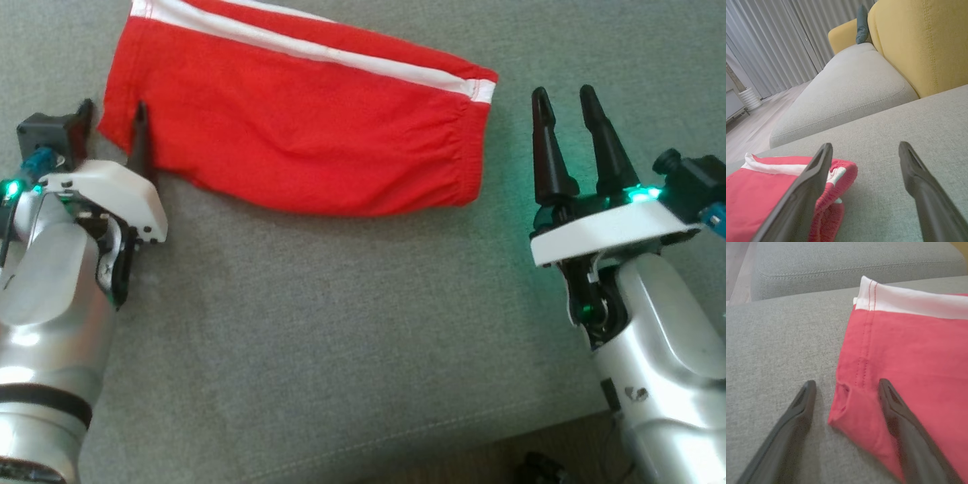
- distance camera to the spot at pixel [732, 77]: 314 cm
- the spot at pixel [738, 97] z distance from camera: 298 cm
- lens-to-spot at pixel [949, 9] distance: 34 cm
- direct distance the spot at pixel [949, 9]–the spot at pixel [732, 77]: 362 cm
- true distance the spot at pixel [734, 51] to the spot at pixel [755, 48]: 45 cm
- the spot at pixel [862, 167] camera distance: 21 cm
